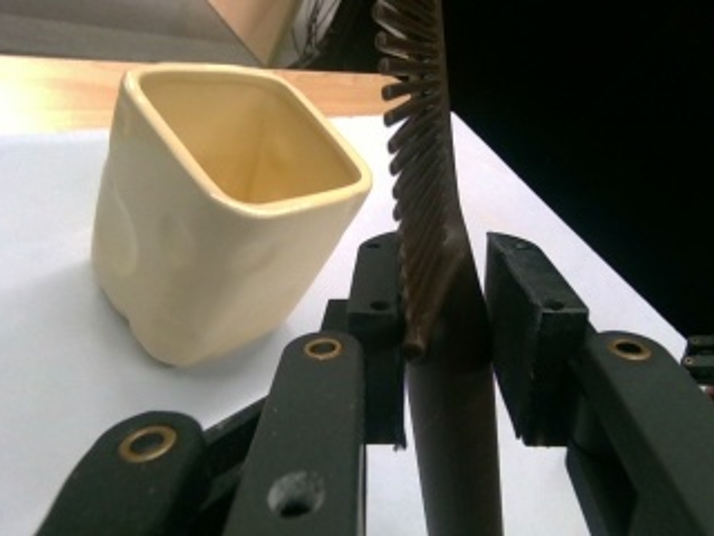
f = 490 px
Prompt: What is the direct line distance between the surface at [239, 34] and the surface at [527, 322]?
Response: ~82.6 inches.

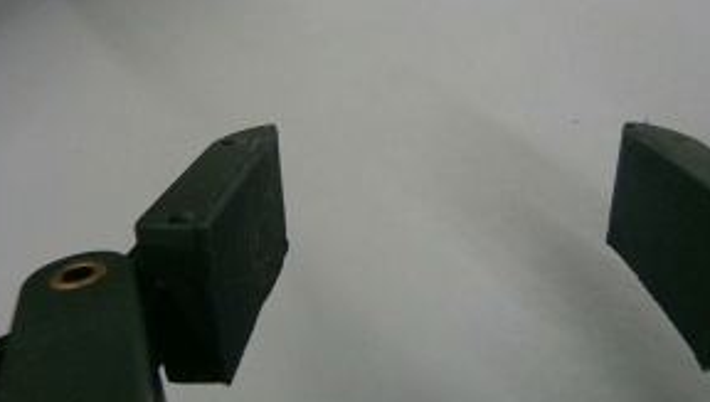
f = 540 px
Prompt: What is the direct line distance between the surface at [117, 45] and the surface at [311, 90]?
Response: ~4.9 inches.

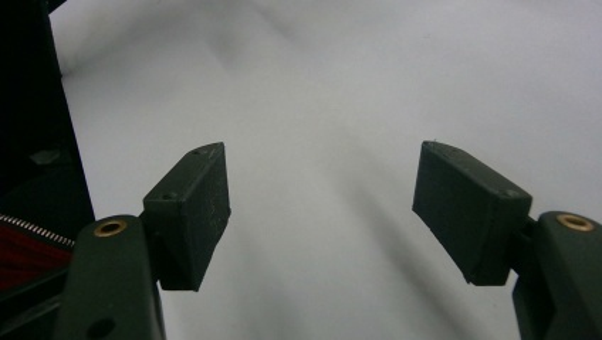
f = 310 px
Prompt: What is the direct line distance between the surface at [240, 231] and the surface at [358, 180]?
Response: ~2.8 inches.

